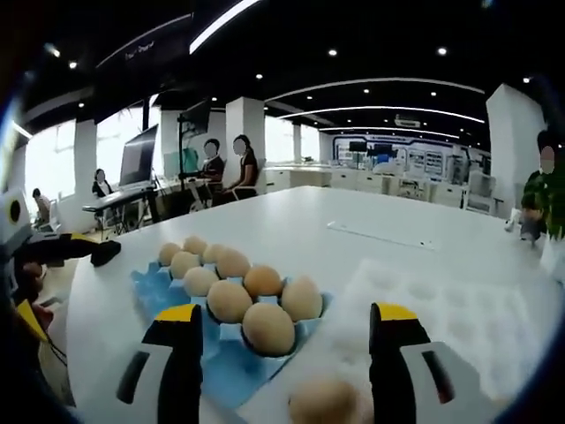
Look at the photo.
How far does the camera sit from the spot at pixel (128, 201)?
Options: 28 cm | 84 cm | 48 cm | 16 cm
48 cm
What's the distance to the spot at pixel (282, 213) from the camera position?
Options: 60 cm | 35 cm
60 cm
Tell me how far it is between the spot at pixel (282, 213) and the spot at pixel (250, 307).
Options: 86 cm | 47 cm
47 cm
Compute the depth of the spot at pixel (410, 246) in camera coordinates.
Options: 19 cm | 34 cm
34 cm
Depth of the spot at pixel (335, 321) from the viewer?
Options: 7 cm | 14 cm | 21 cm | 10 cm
14 cm
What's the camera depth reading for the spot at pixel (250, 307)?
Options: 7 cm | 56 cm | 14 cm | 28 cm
14 cm
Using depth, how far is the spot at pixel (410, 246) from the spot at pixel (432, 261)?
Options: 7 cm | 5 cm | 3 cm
7 cm
